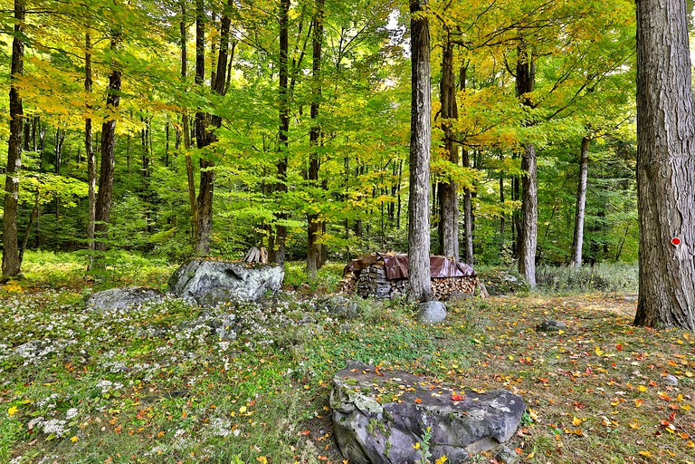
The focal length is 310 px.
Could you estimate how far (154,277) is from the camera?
9352 millimetres

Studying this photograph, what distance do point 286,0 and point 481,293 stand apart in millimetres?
9824

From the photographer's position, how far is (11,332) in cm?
450

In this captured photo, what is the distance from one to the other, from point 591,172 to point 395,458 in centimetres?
1816

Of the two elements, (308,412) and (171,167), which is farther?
(171,167)

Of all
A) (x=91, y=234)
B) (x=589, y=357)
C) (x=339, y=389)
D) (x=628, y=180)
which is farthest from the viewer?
(x=628, y=180)

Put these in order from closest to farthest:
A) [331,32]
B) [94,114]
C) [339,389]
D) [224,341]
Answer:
[339,389]
[224,341]
[94,114]
[331,32]

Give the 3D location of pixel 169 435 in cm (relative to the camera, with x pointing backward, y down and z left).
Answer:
(-301, 195, 171)

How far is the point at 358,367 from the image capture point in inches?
160

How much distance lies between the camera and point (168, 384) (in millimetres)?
3783

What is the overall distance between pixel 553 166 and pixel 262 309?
13504 millimetres

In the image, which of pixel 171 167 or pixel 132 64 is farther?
pixel 171 167

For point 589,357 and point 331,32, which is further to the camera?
point 331,32

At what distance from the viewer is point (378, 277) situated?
8.93 metres

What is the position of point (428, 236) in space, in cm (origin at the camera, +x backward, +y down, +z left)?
(-703, 9, -182)

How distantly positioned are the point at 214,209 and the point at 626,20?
14736 mm

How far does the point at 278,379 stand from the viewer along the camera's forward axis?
3920 millimetres

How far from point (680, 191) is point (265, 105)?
791 cm

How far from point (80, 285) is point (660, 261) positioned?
11.6m

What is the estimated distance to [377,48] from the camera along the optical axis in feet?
34.2

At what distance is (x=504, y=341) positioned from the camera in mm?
5020

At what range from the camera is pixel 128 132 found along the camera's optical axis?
1037cm

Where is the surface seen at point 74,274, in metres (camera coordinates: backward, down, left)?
(-9.19, 1.23, 7.99)
